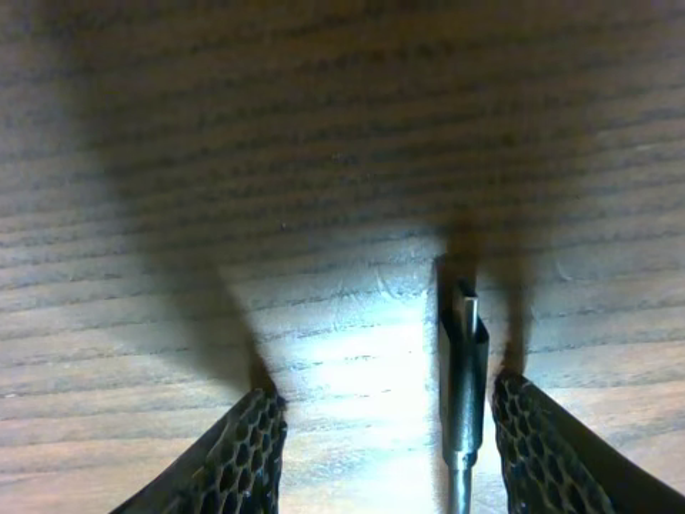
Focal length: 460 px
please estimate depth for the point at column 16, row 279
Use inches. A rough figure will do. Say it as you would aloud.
Three inches
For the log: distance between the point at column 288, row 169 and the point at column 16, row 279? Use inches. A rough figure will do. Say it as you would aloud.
Two inches
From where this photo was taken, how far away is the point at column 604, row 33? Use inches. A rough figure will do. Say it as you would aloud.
Two inches
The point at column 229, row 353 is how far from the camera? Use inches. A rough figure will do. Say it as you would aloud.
Three inches
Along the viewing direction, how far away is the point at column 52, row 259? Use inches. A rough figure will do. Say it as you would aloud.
Three inches
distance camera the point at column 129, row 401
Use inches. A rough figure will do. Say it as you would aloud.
Four inches
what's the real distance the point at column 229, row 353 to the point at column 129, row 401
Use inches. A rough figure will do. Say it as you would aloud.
One inch
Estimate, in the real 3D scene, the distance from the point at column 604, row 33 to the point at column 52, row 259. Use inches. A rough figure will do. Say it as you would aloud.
Three inches
